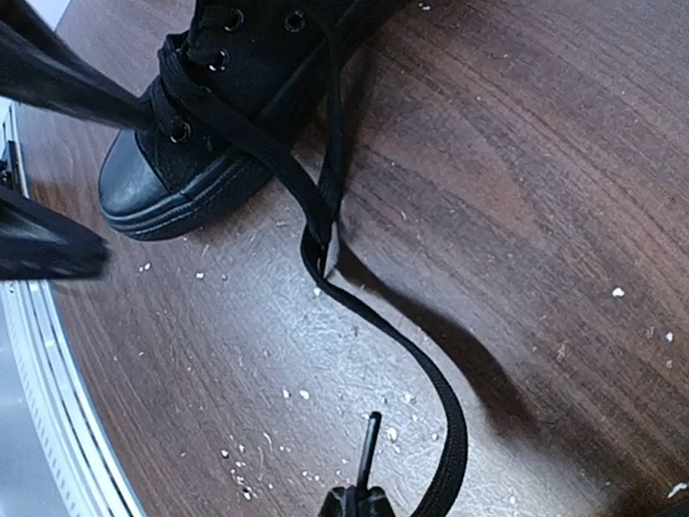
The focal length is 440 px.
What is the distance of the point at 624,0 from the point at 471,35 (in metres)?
0.06

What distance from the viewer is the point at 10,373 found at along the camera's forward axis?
1.259 ft

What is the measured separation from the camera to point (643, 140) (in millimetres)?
112

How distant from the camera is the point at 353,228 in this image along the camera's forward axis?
0.17m

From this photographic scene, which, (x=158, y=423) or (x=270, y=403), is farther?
(x=158, y=423)

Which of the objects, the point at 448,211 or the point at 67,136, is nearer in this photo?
the point at 448,211

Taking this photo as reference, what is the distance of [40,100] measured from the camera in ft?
0.25

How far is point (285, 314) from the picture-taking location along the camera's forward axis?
0.585ft

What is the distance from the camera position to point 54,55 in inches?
3.16

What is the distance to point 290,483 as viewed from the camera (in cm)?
17.0

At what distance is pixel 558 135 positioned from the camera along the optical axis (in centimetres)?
12.7

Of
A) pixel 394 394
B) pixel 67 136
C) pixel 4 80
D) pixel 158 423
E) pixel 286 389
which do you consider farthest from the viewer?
pixel 67 136

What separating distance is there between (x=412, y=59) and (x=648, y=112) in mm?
90

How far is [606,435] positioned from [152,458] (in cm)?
23.7

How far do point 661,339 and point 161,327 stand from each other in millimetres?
231

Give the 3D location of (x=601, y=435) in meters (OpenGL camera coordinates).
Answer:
(0.079, -0.054, -0.110)

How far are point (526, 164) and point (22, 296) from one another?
46.4 centimetres

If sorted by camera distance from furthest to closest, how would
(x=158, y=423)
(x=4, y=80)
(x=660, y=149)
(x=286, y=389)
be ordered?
(x=158, y=423), (x=286, y=389), (x=660, y=149), (x=4, y=80)

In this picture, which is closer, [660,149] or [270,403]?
[660,149]

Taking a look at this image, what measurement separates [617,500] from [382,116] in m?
0.16

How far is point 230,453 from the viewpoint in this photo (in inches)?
7.46

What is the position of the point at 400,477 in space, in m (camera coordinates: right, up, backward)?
(0.020, -0.080, -0.144)

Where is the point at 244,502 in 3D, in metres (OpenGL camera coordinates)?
(-0.048, -0.116, -0.183)
